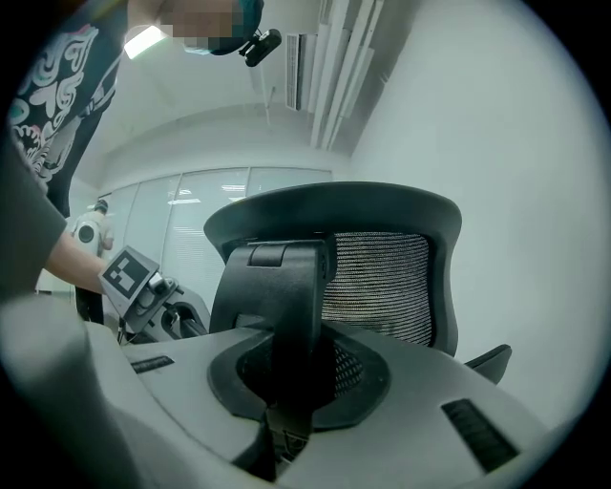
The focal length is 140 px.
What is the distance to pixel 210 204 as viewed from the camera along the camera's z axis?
1.555 meters

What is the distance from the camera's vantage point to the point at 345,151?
1.843 metres

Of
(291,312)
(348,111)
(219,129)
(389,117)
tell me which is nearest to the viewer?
(291,312)

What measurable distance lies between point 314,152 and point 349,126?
0.672 m

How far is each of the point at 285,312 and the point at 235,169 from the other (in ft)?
6.835

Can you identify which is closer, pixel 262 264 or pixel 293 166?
pixel 262 264

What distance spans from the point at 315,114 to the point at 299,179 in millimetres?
797

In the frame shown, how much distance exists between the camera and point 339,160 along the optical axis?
1.808m

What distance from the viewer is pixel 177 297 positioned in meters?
0.182

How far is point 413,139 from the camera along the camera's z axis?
678 millimetres

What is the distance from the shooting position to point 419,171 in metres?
0.680

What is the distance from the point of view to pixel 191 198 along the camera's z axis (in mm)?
1544

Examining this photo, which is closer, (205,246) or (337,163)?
(205,246)

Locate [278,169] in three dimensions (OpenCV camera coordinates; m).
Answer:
(-0.350, -0.942, 1.714)

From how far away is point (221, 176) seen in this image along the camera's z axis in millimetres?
1629

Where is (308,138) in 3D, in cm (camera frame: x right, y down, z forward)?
(4.6, -152.7, 182.7)

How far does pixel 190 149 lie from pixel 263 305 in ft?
9.132

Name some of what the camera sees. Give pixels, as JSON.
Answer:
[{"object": "black support bracket", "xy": [285, 296]}]
